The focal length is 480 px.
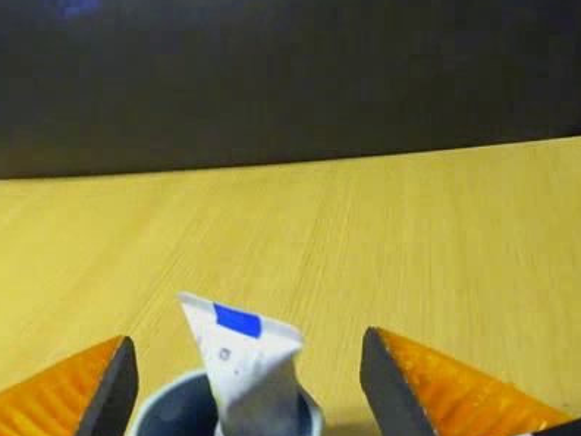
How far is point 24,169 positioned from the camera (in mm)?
630

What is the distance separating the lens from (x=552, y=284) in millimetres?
293

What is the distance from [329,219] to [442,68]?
0.20m

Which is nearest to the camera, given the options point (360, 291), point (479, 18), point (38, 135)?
point (360, 291)

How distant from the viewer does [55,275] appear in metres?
0.43

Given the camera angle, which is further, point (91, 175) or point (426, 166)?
point (91, 175)

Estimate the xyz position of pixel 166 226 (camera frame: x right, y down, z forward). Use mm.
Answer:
(-126, 12, 470)

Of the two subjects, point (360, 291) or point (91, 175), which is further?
point (91, 175)

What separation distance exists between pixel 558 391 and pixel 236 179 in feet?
1.35

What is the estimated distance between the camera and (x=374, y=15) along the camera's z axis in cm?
40.3

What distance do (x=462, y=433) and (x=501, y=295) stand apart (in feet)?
0.76

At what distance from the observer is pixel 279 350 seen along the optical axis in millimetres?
129

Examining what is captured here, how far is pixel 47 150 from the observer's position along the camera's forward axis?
1.953 ft

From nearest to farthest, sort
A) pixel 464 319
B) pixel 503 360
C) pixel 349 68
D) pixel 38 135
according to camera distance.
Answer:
pixel 503 360 → pixel 464 319 → pixel 349 68 → pixel 38 135

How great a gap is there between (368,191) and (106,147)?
0.35m

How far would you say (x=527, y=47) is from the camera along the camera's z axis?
0.39m

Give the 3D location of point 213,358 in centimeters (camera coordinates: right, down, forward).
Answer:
(-2.2, 4.9, 13.6)

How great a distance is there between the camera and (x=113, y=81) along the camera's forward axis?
1.647ft

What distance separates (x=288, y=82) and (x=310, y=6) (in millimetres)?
96

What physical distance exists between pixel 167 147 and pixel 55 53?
0.645ft

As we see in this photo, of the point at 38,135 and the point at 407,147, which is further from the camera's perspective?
the point at 38,135

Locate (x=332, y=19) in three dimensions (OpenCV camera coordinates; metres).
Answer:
(0.044, -0.214, 0.414)

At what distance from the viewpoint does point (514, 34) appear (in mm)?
386
